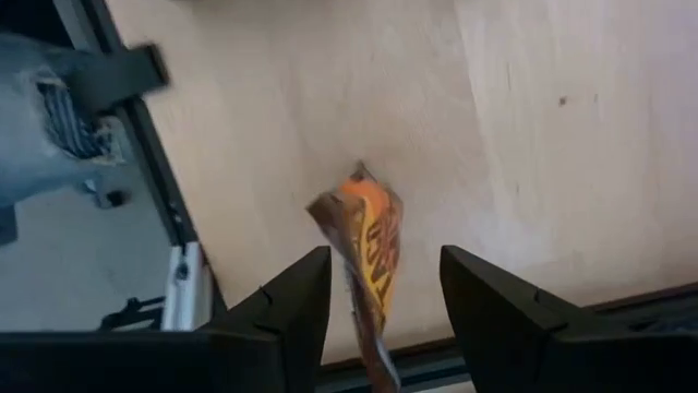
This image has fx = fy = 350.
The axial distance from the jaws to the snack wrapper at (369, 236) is 3.4 cm.
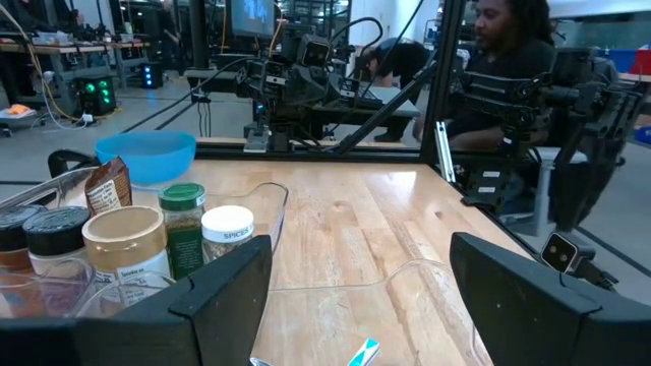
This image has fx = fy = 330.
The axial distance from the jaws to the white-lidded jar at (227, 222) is 15.8 cm.
